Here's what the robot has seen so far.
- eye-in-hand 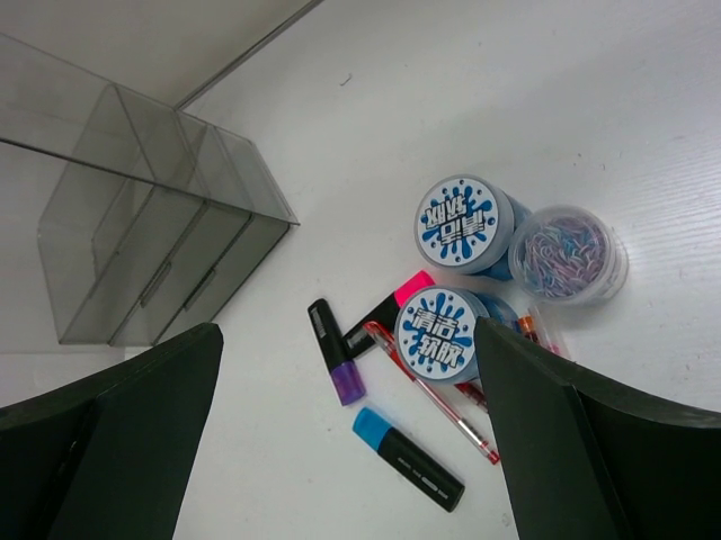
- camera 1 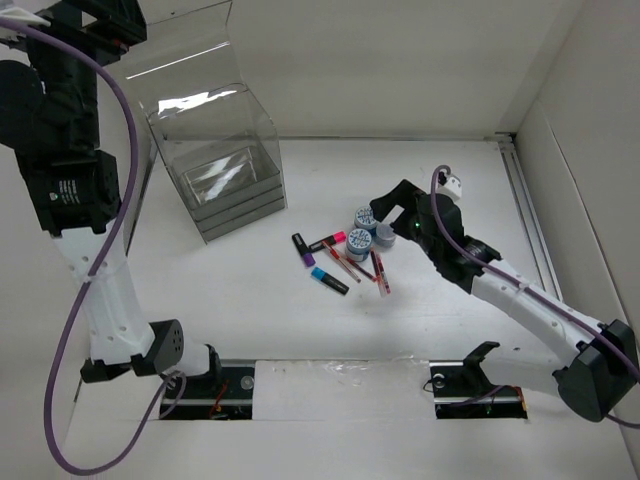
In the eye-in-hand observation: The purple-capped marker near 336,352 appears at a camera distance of 414 millimeters.
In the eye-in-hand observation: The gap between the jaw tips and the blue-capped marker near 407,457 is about 241 millimeters.
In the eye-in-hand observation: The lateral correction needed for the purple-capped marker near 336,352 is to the left.
